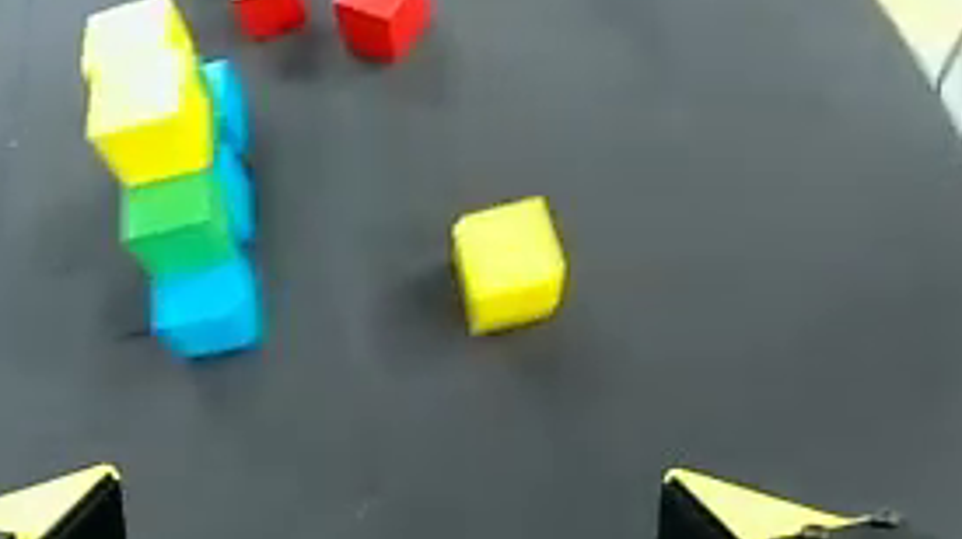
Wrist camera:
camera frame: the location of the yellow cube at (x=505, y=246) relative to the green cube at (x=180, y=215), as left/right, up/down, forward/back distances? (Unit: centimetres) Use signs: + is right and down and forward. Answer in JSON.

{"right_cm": 11.0, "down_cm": 1.1, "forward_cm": 1.4}

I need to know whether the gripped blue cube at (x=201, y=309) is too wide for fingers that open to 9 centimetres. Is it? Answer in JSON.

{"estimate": false}

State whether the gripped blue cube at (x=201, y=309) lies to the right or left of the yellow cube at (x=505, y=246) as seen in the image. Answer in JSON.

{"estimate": "left"}

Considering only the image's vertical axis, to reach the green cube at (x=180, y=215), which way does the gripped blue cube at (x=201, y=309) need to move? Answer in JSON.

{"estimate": "up"}

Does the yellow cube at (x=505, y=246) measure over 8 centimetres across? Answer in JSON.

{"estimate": false}

